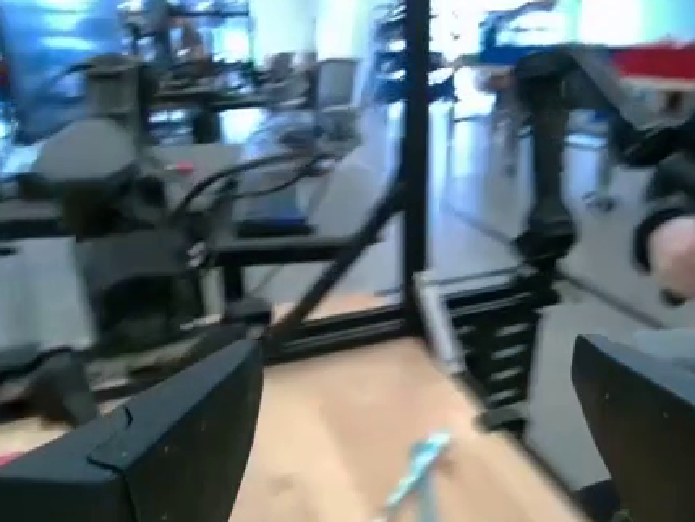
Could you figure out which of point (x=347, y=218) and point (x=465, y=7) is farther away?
point (x=465, y=7)

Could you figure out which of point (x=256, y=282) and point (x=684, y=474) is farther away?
point (x=256, y=282)

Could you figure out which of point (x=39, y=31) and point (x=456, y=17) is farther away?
point (x=456, y=17)

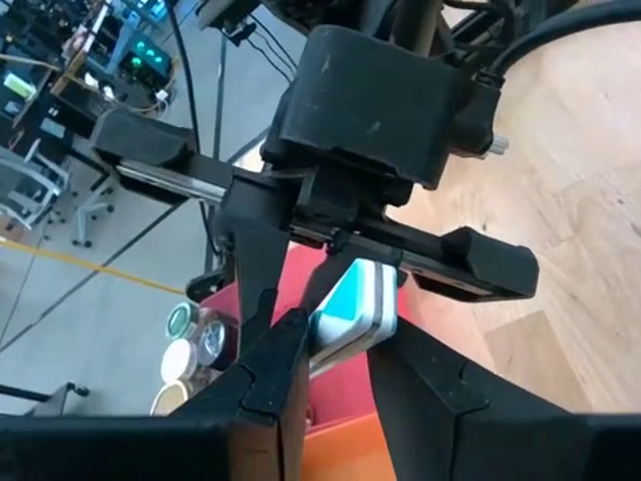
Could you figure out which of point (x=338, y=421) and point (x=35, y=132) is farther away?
point (x=35, y=132)

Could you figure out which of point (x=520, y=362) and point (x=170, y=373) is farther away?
point (x=170, y=373)

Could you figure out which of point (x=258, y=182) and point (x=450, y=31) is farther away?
point (x=450, y=31)

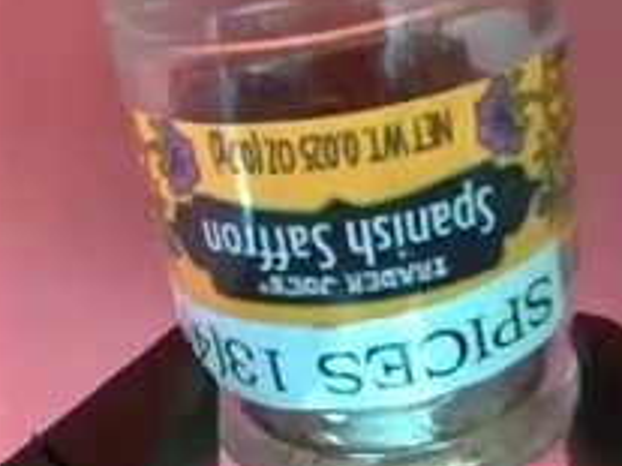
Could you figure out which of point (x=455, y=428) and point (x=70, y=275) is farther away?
point (x=70, y=275)

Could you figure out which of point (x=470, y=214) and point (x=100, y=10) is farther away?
point (x=100, y=10)

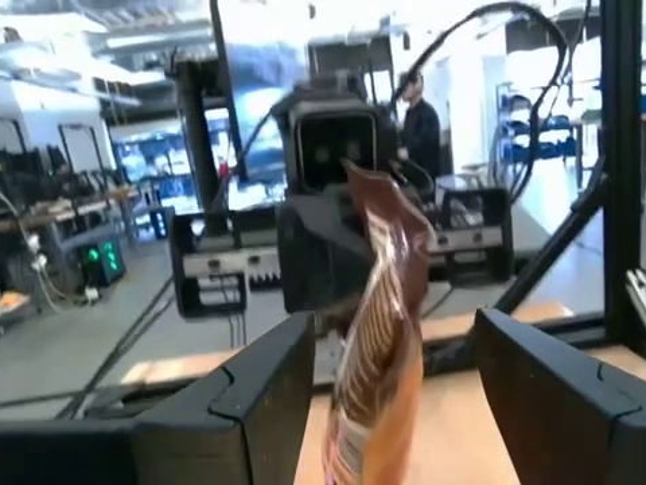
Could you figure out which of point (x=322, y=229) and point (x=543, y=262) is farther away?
point (x=543, y=262)

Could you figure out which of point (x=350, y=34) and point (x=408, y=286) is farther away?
point (x=350, y=34)

